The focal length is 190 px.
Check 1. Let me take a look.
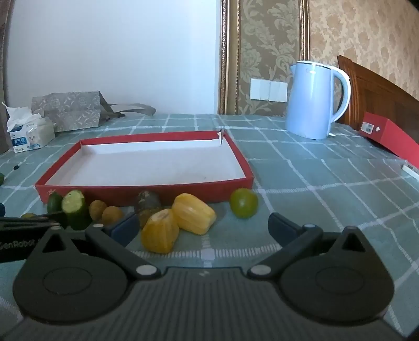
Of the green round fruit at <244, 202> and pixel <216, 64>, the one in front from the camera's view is the green round fruit at <244, 202>.
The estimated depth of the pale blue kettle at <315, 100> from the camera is 485 mm.
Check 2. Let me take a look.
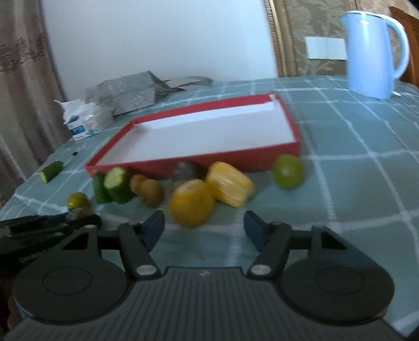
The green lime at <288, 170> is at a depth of 178 mm.
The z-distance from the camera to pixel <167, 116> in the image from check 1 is 669 mm.
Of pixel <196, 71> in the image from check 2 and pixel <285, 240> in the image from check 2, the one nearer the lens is pixel <285, 240> in the image from check 2.
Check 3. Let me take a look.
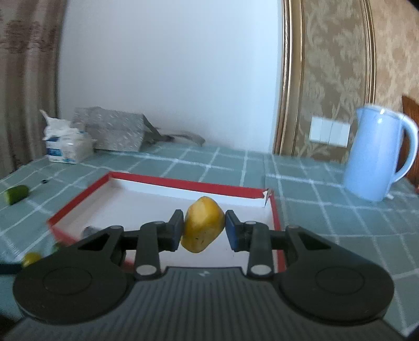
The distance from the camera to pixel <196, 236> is 128 mm.
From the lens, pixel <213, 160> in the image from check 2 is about 223 mm away.
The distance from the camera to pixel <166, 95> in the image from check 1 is 821 mm.
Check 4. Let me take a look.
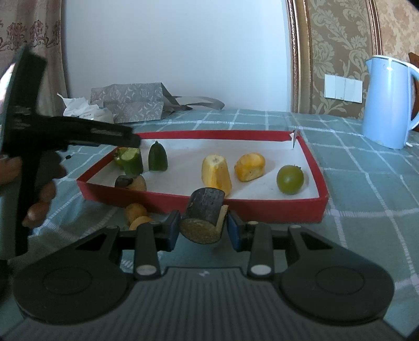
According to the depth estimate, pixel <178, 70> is 789 mm from the camera.
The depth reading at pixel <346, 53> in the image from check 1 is 721 mm.
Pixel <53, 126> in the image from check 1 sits 479 mm from the camera.
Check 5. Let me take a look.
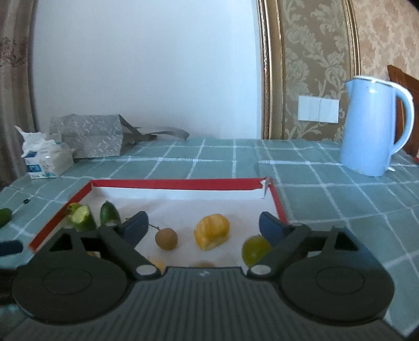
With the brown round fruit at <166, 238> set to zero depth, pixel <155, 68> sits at 483 mm.
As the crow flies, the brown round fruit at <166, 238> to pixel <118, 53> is 805 mm.
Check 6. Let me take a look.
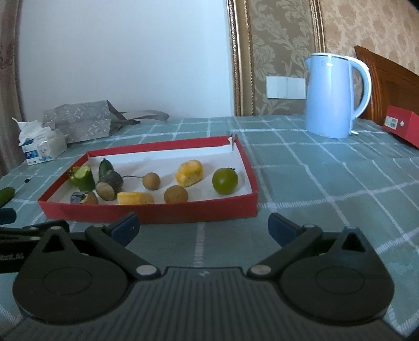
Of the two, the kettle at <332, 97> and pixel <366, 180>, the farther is the kettle at <332, 97>.
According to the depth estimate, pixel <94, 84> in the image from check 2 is 931 mm from the camera.
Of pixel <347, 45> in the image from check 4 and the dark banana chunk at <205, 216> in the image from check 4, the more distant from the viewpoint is pixel <347, 45> in the image from check 4.
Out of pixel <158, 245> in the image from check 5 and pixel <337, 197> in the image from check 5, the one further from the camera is pixel <337, 197> in the image from check 5.
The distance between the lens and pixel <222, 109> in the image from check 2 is 378 mm.
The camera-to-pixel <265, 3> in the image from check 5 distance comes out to 463 mm.
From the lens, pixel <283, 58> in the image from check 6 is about 638 mm away.
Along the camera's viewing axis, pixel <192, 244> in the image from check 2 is 166 mm out.
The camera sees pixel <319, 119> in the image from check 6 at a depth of 459 mm.
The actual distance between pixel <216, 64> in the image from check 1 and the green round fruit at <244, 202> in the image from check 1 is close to 731 mm.
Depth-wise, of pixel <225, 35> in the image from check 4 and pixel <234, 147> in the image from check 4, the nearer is pixel <234, 147> in the image from check 4.
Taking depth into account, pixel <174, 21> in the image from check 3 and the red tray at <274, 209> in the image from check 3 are 831 mm apart.
